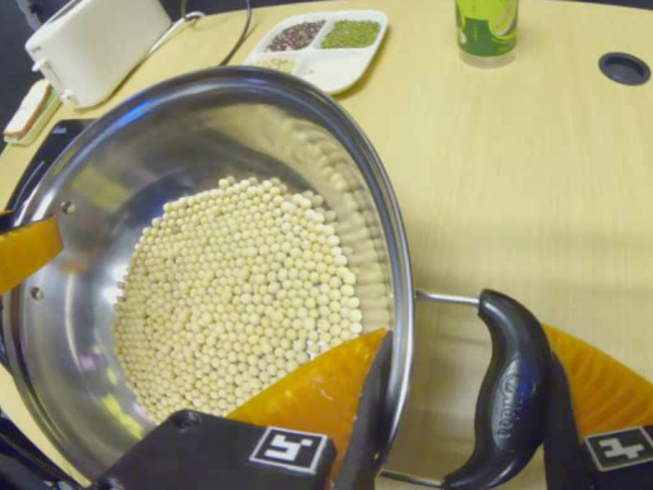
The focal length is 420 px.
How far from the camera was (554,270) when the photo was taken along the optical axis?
0.789 feet

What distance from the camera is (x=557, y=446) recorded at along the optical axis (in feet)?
0.233

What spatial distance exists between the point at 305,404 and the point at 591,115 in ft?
1.118

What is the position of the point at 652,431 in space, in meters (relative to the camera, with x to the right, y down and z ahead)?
(0.062, 0.051, 0.058)

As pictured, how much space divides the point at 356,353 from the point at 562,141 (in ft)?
0.893

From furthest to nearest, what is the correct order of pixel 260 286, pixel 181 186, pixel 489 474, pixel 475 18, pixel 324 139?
pixel 475 18 → pixel 181 186 → pixel 260 286 → pixel 324 139 → pixel 489 474

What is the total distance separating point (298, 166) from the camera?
22.2 cm

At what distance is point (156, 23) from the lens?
0.566 metres

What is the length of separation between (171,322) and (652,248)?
0.322m

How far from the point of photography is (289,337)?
205mm

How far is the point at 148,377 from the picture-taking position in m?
0.224

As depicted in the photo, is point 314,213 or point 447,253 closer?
point 314,213

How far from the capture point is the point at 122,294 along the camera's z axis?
261mm

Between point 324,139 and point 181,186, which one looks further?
point 181,186

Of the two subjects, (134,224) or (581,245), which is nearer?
(581,245)

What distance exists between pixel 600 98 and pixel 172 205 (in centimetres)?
37.3

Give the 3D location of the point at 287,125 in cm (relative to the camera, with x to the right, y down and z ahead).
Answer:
(-2.1, -6.6, 19.8)

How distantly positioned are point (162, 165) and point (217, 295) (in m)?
0.101

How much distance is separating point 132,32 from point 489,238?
2.060 ft

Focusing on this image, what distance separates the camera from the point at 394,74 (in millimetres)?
378

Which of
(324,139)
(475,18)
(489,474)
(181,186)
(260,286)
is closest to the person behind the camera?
(489,474)

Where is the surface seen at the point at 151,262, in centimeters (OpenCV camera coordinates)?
(-12.2, 1.8, 26.3)

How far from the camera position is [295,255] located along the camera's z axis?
225 mm
